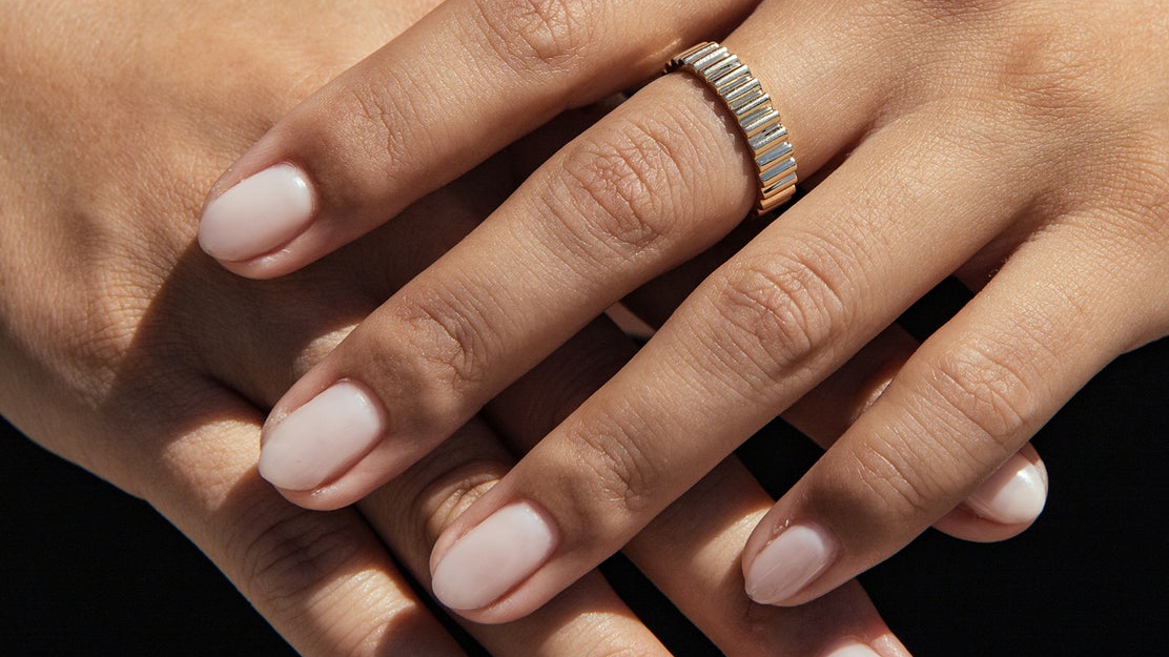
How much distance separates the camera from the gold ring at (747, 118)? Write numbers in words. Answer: Twenty centimetres
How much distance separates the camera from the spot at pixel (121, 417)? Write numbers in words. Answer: Twenty centimetres
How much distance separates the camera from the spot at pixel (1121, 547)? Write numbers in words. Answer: Twenty-three centimetres
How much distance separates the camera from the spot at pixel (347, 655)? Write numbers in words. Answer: Twenty centimetres
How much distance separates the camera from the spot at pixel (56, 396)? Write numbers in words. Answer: Twenty-one centimetres
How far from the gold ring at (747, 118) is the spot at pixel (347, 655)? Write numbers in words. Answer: Seven centimetres
